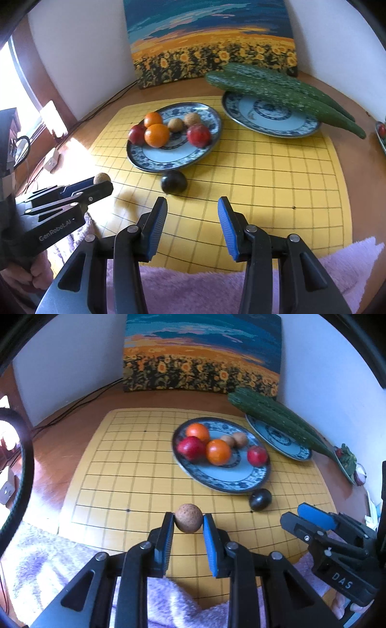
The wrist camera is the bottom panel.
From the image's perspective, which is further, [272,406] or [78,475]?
[272,406]

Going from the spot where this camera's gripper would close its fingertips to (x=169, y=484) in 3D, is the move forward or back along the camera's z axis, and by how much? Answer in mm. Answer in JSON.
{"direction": "forward", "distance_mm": 40}

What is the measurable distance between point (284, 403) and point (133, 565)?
0.653 metres

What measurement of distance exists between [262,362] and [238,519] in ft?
1.549

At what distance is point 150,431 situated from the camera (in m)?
0.223

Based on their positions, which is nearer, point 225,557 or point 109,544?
point 225,557

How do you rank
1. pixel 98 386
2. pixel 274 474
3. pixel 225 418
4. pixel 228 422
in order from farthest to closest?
pixel 98 386, pixel 225 418, pixel 228 422, pixel 274 474

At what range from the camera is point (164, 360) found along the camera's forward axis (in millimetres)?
285

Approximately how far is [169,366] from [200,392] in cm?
11.1

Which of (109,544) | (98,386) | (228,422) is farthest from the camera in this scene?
(98,386)

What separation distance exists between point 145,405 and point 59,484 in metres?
0.227

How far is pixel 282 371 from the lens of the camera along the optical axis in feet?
1.165

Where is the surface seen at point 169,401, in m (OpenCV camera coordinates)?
(-0.038, -0.169, 0.295)

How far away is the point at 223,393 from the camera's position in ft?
1.198

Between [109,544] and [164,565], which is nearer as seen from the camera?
[164,565]

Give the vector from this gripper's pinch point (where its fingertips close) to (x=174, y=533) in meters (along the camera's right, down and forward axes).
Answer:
(-0.011, 0.020, 0.009)

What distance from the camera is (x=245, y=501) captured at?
0.556 feet

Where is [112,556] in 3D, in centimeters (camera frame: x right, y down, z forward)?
(-4.4, 4.6, 7.1)

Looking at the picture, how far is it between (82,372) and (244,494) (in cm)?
49.0

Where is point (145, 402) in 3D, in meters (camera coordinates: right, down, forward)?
(-0.092, -0.168, 0.286)

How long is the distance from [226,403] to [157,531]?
344mm

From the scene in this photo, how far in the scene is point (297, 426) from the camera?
225 millimetres

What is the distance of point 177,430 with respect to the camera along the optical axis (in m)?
0.207

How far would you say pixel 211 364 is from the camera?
0.310 m

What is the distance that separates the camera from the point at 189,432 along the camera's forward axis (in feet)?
0.627

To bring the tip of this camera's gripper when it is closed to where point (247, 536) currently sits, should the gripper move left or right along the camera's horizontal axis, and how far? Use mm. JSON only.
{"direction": "right", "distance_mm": 68}

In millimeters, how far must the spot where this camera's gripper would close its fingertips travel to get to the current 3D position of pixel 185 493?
41
